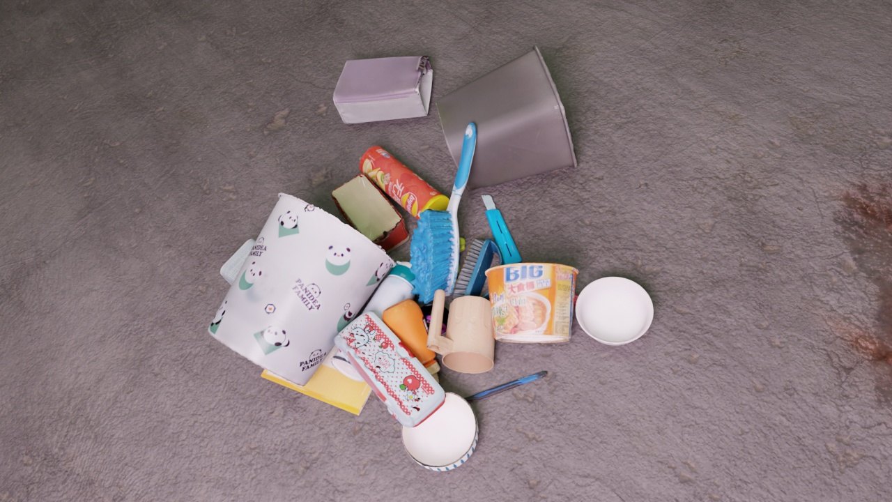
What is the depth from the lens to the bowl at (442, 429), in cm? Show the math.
Edges: (413, 460), (474, 411)
Real size across the line of sight ~ 11.9 cm
Size in the image = sqrt((474 - 413)**2 + (460 - 411)**2) = 78 px
Focal length ~ 640 px
Distance from the camera = focal length * real size / size in the image = 640 * 11.9 / 78 = 97.6 cm
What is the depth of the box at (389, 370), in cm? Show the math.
Edges: (350, 323), (428, 417)
Real size across the line of sight ~ 18.8 cm
Size in the image = sqrt((428 - 350)**2 + (417 - 323)**2) = 122 px
Distance from the camera = focal length * real size / size in the image = 640 * 18.8 / 122 = 98.6 cm
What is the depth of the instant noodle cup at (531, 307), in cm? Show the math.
Edges: (489, 300), (574, 300)
Real size across the line of sight ~ 13.6 cm
Size in the image = 574 - 489 = 85 px
Distance from the camera = focal length * real size / size in the image = 640 * 13.6 / 85 = 102.4 cm
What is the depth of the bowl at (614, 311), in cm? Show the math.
Edges: (575, 311), (653, 311)
Real size across the line of sight ~ 12.6 cm
Size in the image = 653 - 575 = 78 px
Distance from the camera = focal length * real size / size in the image = 640 * 12.6 / 78 = 103.4 cm
